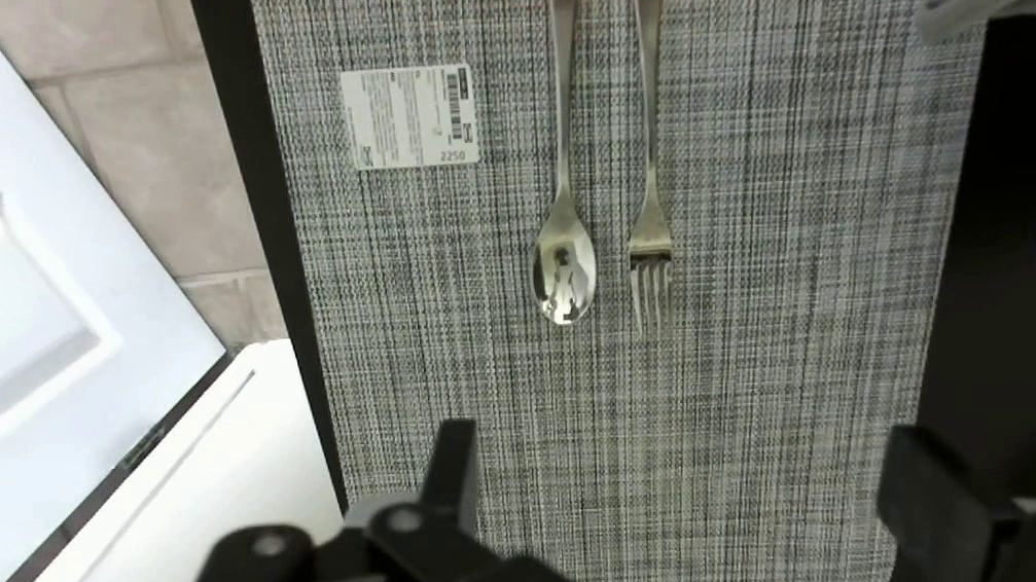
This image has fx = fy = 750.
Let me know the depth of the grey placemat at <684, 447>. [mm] about 435 mm
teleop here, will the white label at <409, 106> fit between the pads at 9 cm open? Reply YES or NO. YES
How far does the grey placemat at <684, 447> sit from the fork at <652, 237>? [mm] about 128 mm
